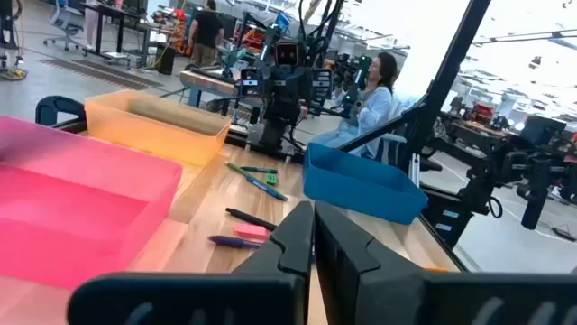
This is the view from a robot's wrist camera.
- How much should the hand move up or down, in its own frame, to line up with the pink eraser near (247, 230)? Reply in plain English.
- For the arm to point straight at the pink eraser near (247, 230), its up/down shift in the tool frame is 177 mm down.
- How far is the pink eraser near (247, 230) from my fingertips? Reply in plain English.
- The straight-line distance between the gripper tips and the pink eraser near (247, 230) is 329 mm.
